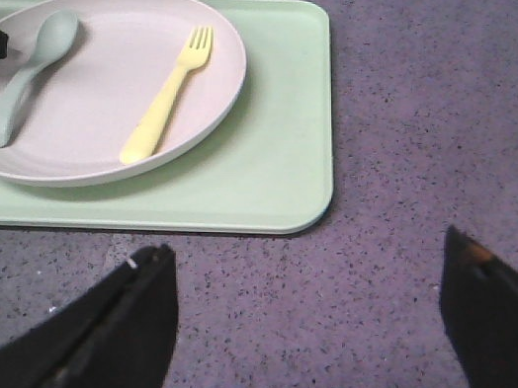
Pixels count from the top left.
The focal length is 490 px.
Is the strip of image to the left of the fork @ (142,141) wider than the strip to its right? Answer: no
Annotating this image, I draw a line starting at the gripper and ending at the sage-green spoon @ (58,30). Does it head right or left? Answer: left
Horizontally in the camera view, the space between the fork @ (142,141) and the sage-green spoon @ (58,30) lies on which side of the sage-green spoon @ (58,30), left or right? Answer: right
